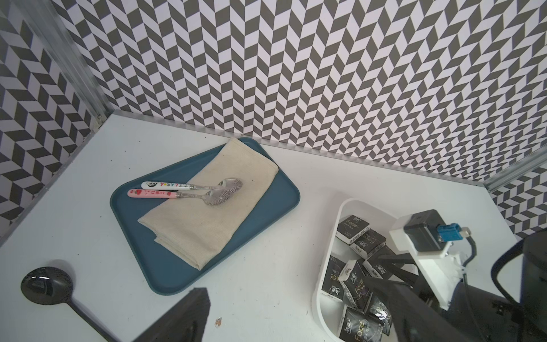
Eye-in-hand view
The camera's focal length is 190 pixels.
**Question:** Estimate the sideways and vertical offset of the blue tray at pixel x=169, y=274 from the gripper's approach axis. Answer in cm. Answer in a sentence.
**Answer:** The gripper should go 19.0 cm left and 19.4 cm down.

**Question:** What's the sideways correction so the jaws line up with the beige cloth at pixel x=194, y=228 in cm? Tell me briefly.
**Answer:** 16.5 cm left, approximately.

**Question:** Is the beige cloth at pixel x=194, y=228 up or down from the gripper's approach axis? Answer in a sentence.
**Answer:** Move down.

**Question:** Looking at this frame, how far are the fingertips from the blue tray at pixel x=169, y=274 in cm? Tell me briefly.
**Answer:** Something like 31.2 cm.

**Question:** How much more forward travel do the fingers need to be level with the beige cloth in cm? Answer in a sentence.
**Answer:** It's 21.6 cm.

